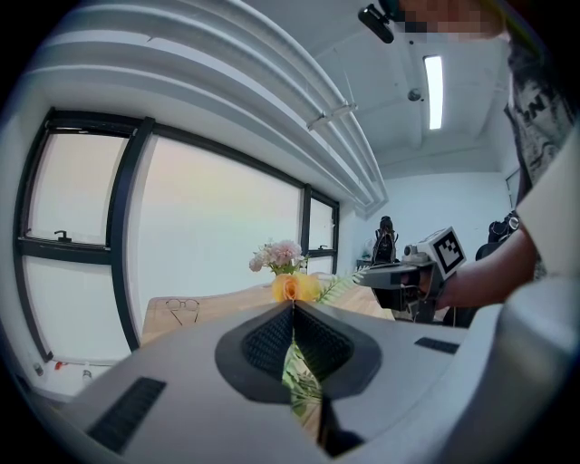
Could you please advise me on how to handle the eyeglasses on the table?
Please lift them gently by the frame, taking care not to touch the lenses or bend the arms.
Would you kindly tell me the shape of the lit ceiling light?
It is a long, narrow rectangle.
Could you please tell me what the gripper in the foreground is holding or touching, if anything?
It appears to be holding a yellow-orange flower, with its greenery visible between the dark jaws.
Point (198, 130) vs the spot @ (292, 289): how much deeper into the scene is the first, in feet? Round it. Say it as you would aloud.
two feet
